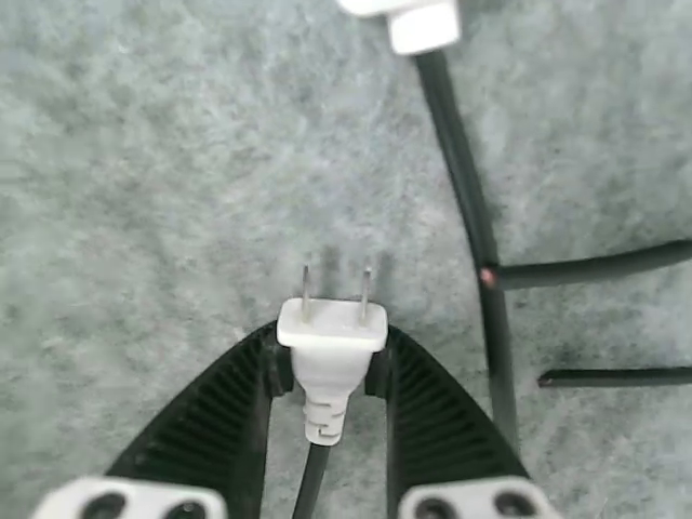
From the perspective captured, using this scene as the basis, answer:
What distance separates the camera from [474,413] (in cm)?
9.7

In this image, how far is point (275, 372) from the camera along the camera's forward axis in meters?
0.114

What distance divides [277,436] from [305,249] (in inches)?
2.37

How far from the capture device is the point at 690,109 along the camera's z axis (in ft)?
0.375

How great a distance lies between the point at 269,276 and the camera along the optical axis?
12.5 cm

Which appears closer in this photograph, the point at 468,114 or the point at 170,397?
the point at 468,114

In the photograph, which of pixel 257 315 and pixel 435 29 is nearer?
pixel 435 29

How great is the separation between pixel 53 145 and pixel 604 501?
199mm

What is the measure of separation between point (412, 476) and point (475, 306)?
0.060 meters

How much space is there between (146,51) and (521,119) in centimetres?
8.3

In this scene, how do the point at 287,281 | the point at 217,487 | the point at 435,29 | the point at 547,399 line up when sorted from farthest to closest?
1. the point at 547,399
2. the point at 287,281
3. the point at 435,29
4. the point at 217,487

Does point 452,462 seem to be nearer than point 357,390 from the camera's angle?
Yes

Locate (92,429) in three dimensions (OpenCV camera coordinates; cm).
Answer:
(-7.1, 5.0, 14.0)

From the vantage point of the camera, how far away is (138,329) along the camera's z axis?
0.420 ft

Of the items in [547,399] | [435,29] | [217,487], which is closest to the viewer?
[217,487]

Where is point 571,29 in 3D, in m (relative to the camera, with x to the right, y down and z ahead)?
(0.049, -0.048, 0.105)

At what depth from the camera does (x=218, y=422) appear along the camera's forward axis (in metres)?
0.094

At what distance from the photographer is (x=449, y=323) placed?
0.439ft

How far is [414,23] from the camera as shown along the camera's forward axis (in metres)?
0.100

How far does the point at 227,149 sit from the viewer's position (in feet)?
0.364

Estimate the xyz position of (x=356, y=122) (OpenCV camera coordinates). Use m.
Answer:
(0.003, -0.030, 0.111)

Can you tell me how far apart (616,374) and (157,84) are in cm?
14.5
